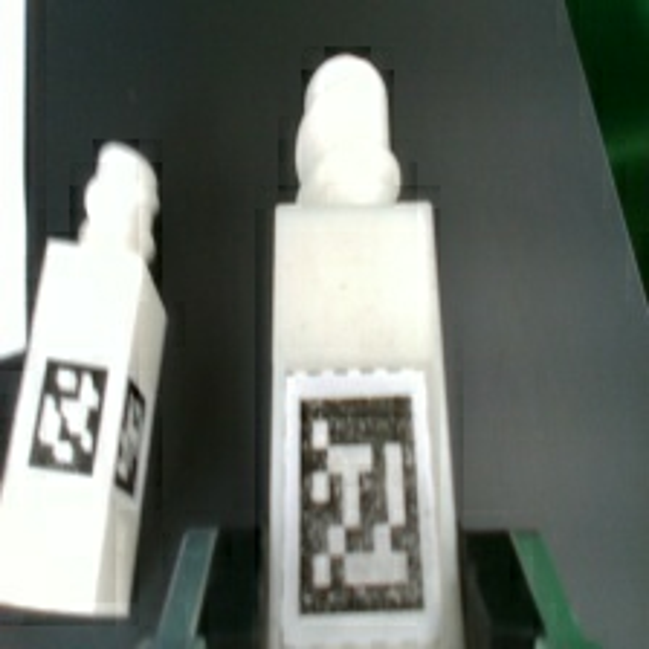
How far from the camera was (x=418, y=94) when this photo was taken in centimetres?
20.0

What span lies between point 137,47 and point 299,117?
70mm

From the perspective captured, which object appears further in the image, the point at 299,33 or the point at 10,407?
the point at 299,33

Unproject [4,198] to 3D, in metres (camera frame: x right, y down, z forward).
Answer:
(-0.125, -0.026, 0.176)

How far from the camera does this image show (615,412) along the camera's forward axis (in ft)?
0.583

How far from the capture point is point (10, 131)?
181mm

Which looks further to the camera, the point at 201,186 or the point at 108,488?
the point at 201,186

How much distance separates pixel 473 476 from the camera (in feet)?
0.555

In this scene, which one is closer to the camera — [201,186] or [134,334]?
[134,334]

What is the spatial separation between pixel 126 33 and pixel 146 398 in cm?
9.5

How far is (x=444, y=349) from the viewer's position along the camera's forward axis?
178 millimetres

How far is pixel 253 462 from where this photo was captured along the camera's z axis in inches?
6.47

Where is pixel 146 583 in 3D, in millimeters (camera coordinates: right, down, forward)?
(-61, 50, 154)

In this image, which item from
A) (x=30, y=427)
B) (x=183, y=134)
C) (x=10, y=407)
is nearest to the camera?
(x=30, y=427)

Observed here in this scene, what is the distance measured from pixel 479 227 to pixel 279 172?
0.083m

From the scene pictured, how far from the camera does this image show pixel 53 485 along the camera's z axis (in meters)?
0.127

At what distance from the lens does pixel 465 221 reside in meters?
0.189

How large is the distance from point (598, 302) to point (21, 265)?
8.84 inches

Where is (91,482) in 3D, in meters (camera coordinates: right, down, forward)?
(-0.066, 0.026, 0.128)

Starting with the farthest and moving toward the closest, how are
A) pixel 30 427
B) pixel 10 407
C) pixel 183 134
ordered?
pixel 183 134 → pixel 10 407 → pixel 30 427

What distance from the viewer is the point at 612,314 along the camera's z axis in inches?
7.32

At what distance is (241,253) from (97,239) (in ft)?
0.168
